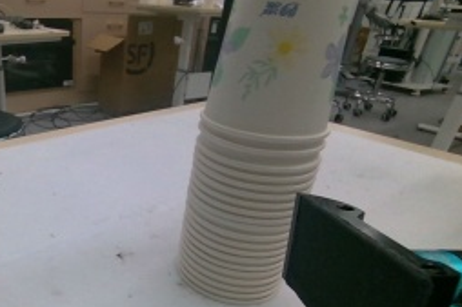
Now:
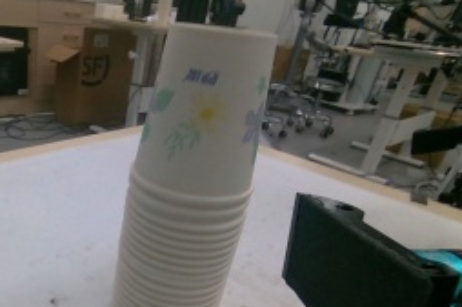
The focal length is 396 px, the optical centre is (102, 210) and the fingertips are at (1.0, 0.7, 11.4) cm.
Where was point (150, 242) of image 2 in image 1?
[221, 187]
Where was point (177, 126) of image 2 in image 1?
[253, 63]
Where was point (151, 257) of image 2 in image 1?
[222, 202]
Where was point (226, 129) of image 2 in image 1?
[304, 63]
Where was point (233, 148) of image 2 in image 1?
[311, 83]
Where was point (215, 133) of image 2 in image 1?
[293, 68]
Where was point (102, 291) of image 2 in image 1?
[167, 248]
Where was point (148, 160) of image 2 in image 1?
[220, 102]
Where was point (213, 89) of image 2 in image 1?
[292, 21]
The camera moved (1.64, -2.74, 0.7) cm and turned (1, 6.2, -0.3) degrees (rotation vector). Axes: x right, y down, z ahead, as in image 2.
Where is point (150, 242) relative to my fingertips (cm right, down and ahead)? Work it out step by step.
Match in image 1: (221, 187)
Lens distortion: small
Without the rotation = (221, 187) rotated by (-1, -6.2, 0.3) degrees = (176, 195)
Disparity in y = 195 - 242 = -47 px
Pixels from centre = 195 - 210 = -15 px
Depth = (focal length * move down - pixels from centre * move ahead) / disparity = (396 * (-2.74) - (-15) * 0.7) / (-47) = (-1085.04 - (-10.5)) / (-47) = -1074.54 / (-47) = 22.9 cm
Right of the camera = (x - centre x) * depth / focal length = (150 - 102) * 22.9 / 396 = 2.8 cm
Down from the camera = (y - centre y) * depth / focal length = (242 - 210) * 22.9 / 396 = 1.9 cm
Offset = (right, down, depth) - fingertips = (2.8, 1.9, 22.9) - (1.0, 0.7, 11.4) = (1.8, 1.2, 11.5) cm
Between the fingers? no
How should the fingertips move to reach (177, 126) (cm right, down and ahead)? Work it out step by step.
Match in image 1: (253, 63)
Lens distortion: small
Without the rotation = (253, 63) rotated by (-1, -6.2, 0.3) degrees = (206, 76)
Disparity in y = 76 - 126 = -50 px
Pixels from centre = 76 - 210 = -134 px
Depth = (focal length * move down - pixels from centre * move ahead) / disparity = (396 * (-2.74) - (-134) * 0.7) / (-50) = (-1085.04 - (-93.8)) / (-50) = -991.24 / (-50) = 19.8 cm
Right of the camera = (x - centre x) * depth / focal length = (177 - 102) * 19.8 / 396 = 3.8 cm
Down from the camera = (y - centre y) * depth / focal length = (126 - 210) * 19.8 / 396 = -4.2 cm
Offset = (right, down, depth) - fingertips = (3.8, -4.2, 19.8) - (1.0, 0.7, 11.4) = (2.8, -4.9, 8.4) cm
Between the fingers? no
